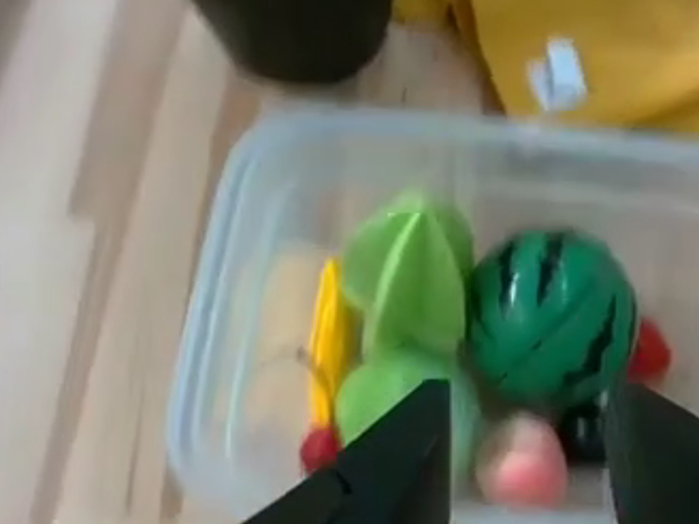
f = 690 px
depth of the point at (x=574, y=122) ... 29 cm
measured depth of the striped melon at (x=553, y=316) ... 21 cm
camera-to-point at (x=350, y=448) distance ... 8 cm
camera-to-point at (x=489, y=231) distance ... 27 cm
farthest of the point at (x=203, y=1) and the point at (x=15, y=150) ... the point at (x=15, y=150)
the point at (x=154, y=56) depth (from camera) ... 34 cm
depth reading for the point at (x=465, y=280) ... 22 cm
